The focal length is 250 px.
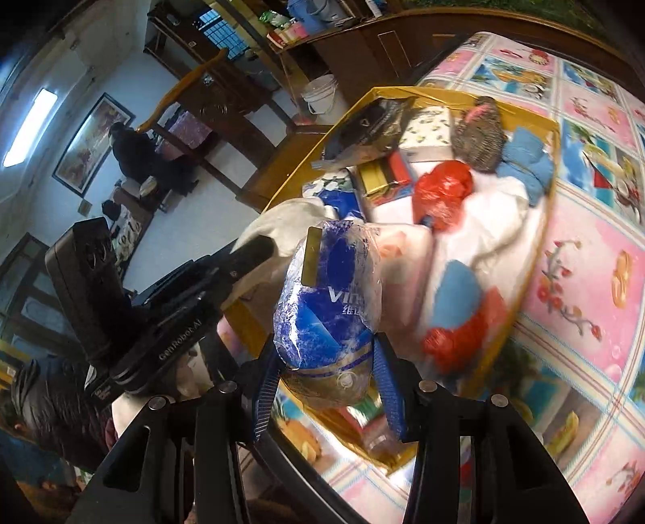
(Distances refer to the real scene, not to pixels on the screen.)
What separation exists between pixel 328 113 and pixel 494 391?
190.1 cm

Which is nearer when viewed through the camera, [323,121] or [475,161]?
[475,161]

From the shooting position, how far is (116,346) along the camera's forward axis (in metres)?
0.096

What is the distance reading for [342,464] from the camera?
0.148 metres

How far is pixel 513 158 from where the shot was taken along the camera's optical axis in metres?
0.133

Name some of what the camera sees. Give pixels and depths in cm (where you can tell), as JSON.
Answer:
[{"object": "cloth", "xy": [282, 222], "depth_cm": 17.3}, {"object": "tray", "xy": [552, 194]}]

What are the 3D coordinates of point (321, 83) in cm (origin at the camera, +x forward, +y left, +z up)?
(141.0, 4.2, 139.3)

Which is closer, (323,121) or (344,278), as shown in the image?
(344,278)

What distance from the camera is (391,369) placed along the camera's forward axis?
0.288 feet

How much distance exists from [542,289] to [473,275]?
0.206ft

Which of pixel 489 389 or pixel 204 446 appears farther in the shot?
pixel 489 389

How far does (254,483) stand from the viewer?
16.8 centimetres

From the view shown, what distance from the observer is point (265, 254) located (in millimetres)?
165

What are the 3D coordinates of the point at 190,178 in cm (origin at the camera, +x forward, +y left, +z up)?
(273.9, 178.0, 127.8)

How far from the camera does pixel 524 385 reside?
0.112 m

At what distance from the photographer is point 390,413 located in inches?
3.03

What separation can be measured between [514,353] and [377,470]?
0.123 m

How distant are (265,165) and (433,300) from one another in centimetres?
93.2
